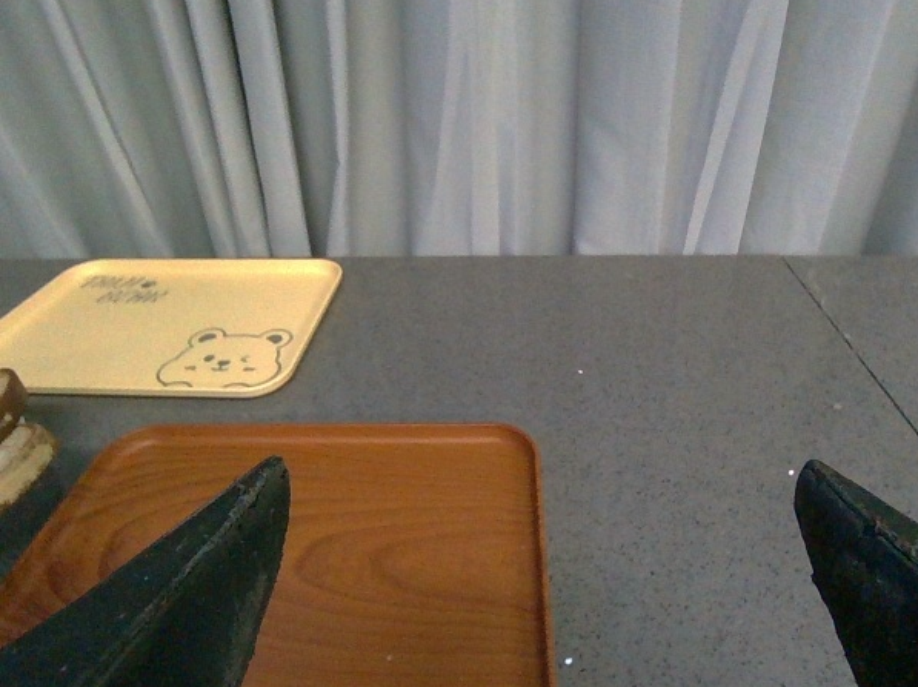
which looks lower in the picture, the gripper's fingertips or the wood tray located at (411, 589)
the wood tray located at (411, 589)
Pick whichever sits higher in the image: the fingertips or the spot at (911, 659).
the fingertips
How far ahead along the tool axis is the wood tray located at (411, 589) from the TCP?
151 mm
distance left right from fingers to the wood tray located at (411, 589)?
left by 54 mm
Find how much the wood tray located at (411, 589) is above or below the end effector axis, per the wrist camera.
down by 225 mm
